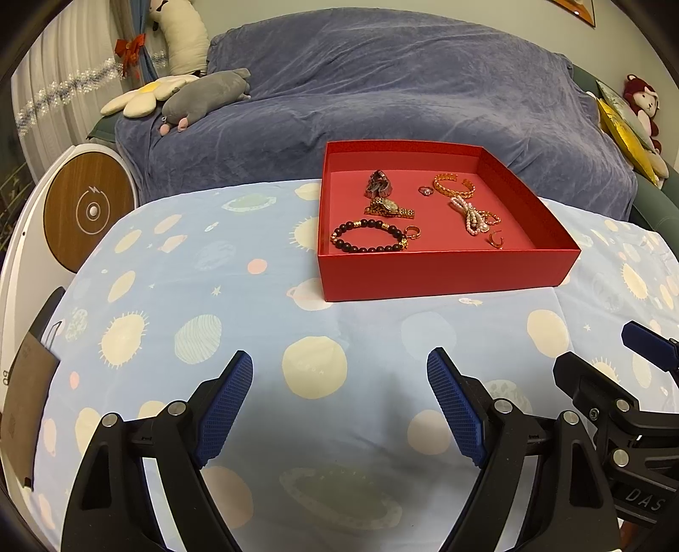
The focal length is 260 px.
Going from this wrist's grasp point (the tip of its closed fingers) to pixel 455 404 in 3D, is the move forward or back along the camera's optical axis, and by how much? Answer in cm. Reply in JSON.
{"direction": "back", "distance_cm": 4.8}

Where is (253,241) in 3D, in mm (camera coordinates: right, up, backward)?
(-93, 46, -265)

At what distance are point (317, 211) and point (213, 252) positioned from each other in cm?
12.7

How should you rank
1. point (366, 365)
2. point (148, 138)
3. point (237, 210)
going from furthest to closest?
1. point (148, 138)
2. point (237, 210)
3. point (366, 365)

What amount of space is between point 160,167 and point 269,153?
1.533 ft

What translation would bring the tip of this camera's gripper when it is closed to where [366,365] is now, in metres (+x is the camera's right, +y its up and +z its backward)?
(0.018, -0.019, -0.041)

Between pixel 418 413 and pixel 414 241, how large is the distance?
16.3 cm

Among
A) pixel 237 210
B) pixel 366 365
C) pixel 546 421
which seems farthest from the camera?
pixel 237 210

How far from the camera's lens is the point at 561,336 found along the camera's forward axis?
0.17m

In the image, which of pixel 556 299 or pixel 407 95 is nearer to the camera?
pixel 556 299

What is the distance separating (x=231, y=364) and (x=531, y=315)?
228 mm

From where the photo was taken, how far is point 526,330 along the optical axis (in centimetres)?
17.7

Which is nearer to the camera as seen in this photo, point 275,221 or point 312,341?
point 312,341

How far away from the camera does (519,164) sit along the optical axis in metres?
0.63

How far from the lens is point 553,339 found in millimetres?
167

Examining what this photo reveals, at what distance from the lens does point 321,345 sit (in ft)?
0.60

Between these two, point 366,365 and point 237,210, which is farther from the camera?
point 237,210

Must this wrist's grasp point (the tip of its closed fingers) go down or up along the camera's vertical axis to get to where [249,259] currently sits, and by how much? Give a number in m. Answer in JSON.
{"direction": "up", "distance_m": 0.060}

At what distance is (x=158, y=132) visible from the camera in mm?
738

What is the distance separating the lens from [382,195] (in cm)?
30.4

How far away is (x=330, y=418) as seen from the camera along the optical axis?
14.9 cm

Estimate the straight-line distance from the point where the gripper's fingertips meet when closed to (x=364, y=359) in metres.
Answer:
0.05

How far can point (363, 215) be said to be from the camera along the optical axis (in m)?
0.28

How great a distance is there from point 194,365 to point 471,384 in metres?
0.19

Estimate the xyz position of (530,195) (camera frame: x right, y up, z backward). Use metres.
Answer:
(0.217, 0.103, -0.231)

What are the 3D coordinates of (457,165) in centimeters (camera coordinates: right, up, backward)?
(17.6, 18.2, -34.2)
